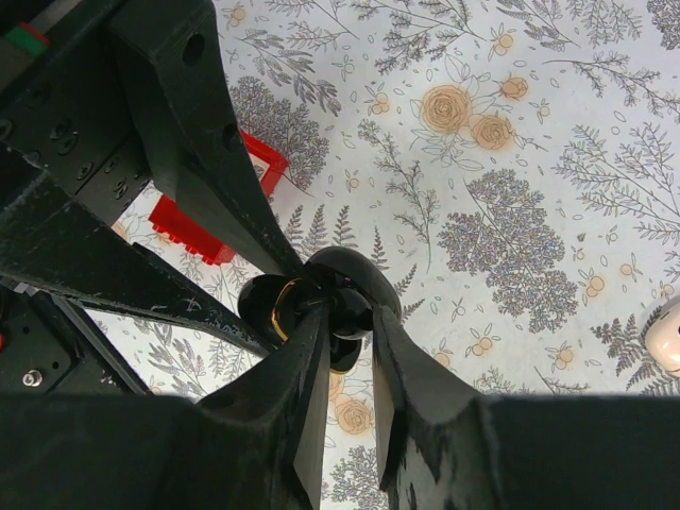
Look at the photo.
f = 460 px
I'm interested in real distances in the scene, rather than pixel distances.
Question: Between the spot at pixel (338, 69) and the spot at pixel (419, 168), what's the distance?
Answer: My estimate is 0.105 metres.

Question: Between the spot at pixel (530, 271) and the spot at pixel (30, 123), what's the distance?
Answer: My estimate is 0.334 metres.

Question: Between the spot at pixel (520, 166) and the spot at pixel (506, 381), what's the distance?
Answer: My estimate is 0.168 metres.

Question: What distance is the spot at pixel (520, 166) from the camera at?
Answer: Estimated at 0.355 metres.

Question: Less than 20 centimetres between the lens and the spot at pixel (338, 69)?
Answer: no

